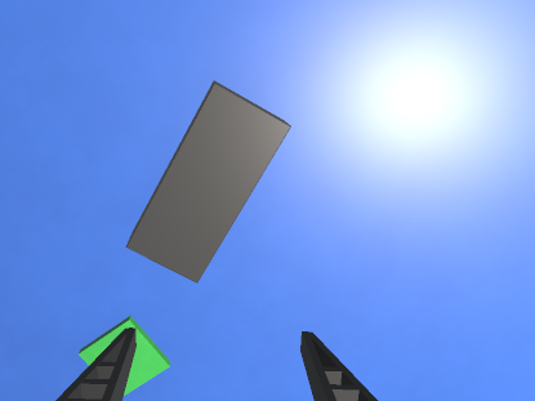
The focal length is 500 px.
Q: What's the distance from the claw tips to the tile at pixel x=145, y=356?
A: about 33.5 centimeters
Q: The spot at x=533, y=123 relative to the end effector axis, up/down, as seen from the wrist camera?
A: 5.3 centimeters up
Q: Quick one: fingertip distance to the box at pixel x=208, y=182?
A: about 23.8 centimeters
Q: What forward advance puts the fingertips level with the spot at x=533, y=123?
A: about 28.3 centimeters
Q: How far laterally do the gripper fingers have to travel to be aligned with the spot at x=533, y=123?
A: 27.6 centimeters right
